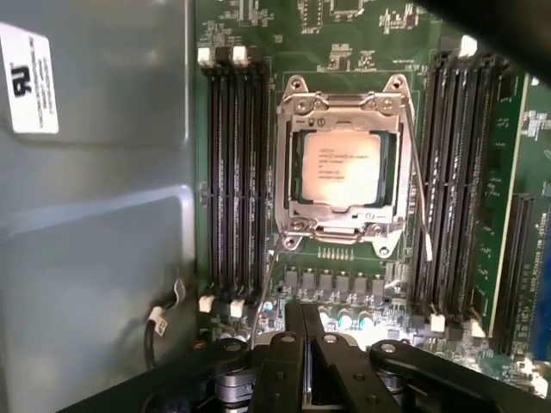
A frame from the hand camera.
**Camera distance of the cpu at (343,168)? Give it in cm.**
From where the picture was taken, the cpu at (343,168) is about 19.0 cm away.

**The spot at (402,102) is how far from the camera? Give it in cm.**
The distance from the camera to the spot at (402,102) comes out to 18.3 cm.

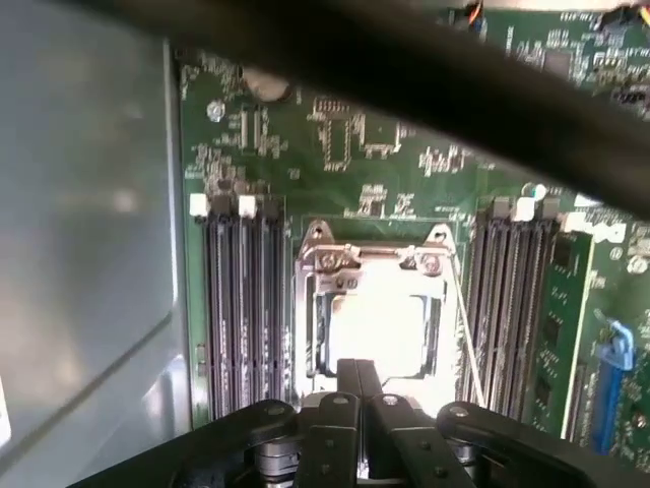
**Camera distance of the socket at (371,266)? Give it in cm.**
From where the picture was taken, the socket at (371,266) is about 18.0 cm away.

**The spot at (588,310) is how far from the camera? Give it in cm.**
The distance from the camera to the spot at (588,310) comes out to 19.0 cm.

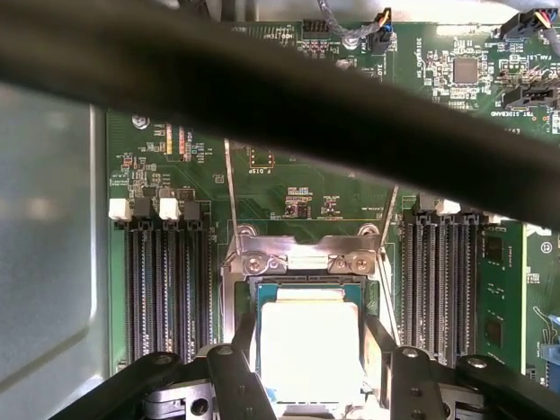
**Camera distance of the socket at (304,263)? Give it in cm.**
From where the picture was taken, the socket at (304,263) is about 15.3 cm away.

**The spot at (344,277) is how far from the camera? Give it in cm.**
The distance from the camera to the spot at (344,277) comes out to 15.5 cm.

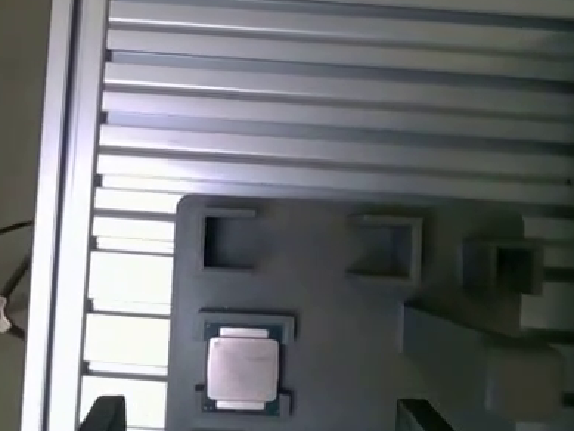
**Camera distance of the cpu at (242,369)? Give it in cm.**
From where the picture was taken, the cpu at (242,369) is about 34.4 cm away.

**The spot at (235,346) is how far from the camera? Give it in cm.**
The distance from the camera to the spot at (235,346) comes out to 34.4 cm.

